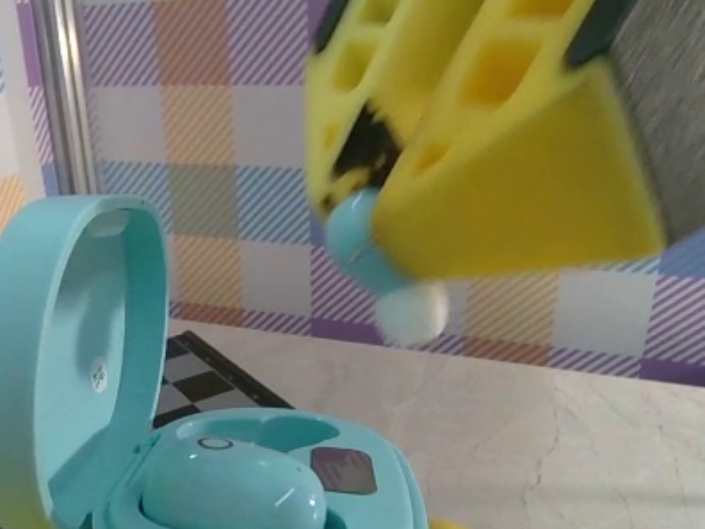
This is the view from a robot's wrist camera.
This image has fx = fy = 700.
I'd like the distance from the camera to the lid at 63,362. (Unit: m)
0.084
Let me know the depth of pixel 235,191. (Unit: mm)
804
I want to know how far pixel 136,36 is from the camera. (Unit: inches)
30.4
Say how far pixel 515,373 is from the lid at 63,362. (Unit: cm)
63.0
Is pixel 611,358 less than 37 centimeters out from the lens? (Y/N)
N
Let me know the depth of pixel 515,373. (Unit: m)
0.679
